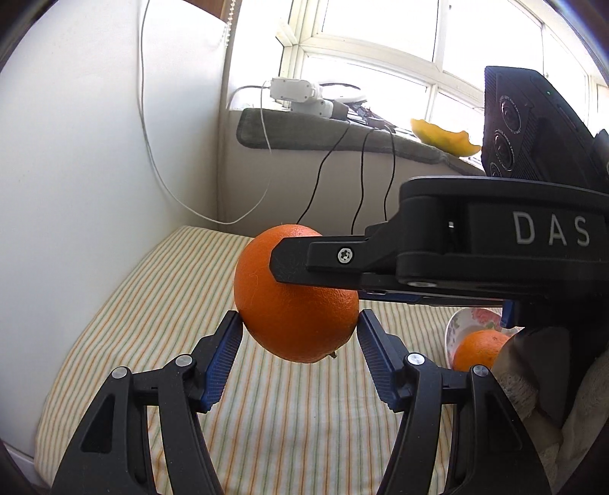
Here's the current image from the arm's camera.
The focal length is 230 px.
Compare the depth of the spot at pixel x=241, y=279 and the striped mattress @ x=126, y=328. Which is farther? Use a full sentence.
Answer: Measured from the camera, the farther of the spot at pixel x=241, y=279 and the striped mattress @ x=126, y=328 is the striped mattress @ x=126, y=328.
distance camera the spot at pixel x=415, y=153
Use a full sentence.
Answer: The camera is separated from the spot at pixel x=415, y=153 by 40.4 cm.
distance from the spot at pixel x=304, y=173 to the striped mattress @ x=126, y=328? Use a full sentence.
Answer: A string stretched from the spot at pixel x=304, y=173 to the striped mattress @ x=126, y=328 would measure 40.2 cm.
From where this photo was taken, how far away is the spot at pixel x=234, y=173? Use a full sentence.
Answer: Seen from the camera, the spot at pixel x=234, y=173 lies at a depth of 47.1 cm.
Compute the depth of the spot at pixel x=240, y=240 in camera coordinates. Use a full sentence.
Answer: The spot at pixel x=240, y=240 appears at a camera distance of 35.4 cm.
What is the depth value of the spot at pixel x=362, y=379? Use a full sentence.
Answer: From the lens, the spot at pixel x=362, y=379 is about 20.0 cm away.
